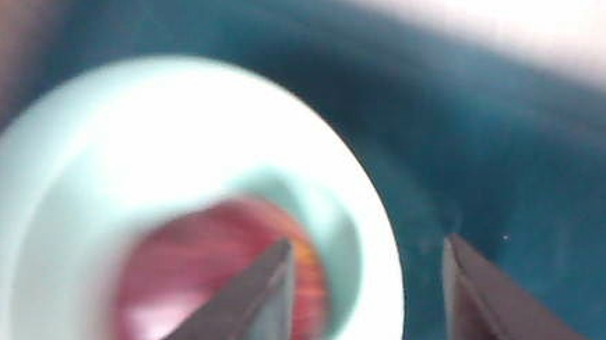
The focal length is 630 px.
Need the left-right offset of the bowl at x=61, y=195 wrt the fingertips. Maybe 9.5 cm left.
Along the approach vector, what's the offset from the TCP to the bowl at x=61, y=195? 6.9 cm along the approach axis.
